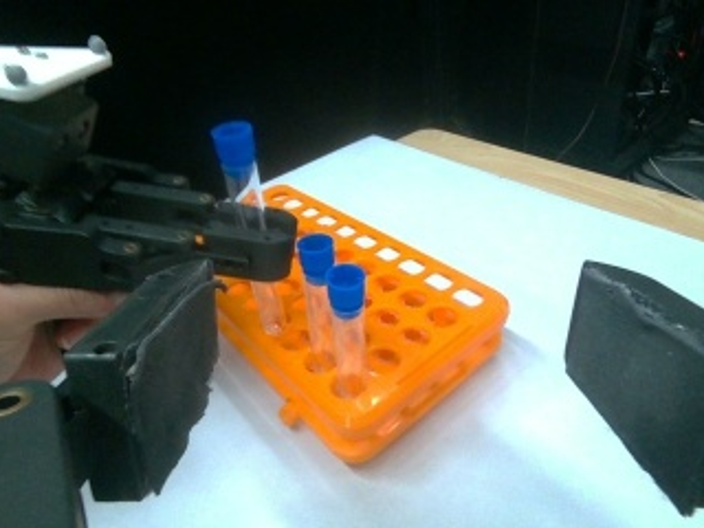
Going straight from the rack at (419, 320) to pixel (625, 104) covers 1.54 m.
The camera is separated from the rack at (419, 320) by 0.26 m.
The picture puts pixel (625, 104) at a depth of 1.47 m.
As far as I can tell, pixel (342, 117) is 1.40 m from the camera.
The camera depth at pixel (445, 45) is 1.46 m.
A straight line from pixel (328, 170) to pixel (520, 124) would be 1.12 m long.
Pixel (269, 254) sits 0.21 m from the camera.
